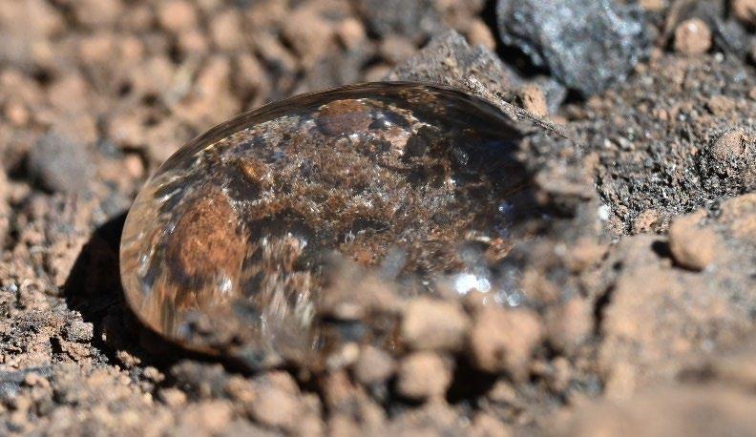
Measured point to point, the large water bead at [321, 206] and the small pebble at [505, 340] are 0.7 cm apart.
